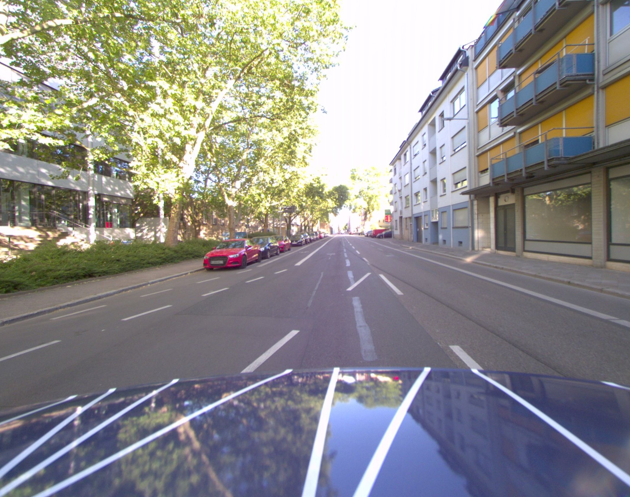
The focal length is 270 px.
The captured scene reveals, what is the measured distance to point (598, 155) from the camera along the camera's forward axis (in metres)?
7.14

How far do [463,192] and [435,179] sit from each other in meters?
6.30

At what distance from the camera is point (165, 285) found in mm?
10493

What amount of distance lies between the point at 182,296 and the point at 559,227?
52.6 ft

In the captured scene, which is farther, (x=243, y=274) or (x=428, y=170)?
(x=428, y=170)

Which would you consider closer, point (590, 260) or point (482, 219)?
point (590, 260)

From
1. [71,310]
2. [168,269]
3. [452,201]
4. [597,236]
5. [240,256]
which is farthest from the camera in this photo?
[452,201]

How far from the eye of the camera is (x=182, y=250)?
15999mm

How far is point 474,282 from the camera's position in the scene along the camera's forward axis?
26.8ft

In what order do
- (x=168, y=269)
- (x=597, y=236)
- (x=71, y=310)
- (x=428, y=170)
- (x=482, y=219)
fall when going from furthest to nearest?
(x=428, y=170)
(x=482, y=219)
(x=168, y=269)
(x=597, y=236)
(x=71, y=310)

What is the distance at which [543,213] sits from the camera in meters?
11.8

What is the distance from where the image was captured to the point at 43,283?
8.86m

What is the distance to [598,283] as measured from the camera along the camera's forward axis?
6.87 meters

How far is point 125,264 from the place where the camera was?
11.7 meters

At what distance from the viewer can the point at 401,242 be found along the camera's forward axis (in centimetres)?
3336

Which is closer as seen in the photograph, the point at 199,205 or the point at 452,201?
the point at 452,201

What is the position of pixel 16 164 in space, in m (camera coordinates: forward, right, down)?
(19.46, -19.72, -5.69)

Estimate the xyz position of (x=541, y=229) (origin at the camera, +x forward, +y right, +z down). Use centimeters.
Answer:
(1183, 1082, -93)

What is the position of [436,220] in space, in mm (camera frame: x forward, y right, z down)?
(23786, 11345, -2624)

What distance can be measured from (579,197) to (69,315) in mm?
19274

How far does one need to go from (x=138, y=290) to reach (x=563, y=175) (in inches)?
626

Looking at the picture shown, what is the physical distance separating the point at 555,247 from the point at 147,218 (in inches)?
1721

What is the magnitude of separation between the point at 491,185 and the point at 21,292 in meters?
17.3
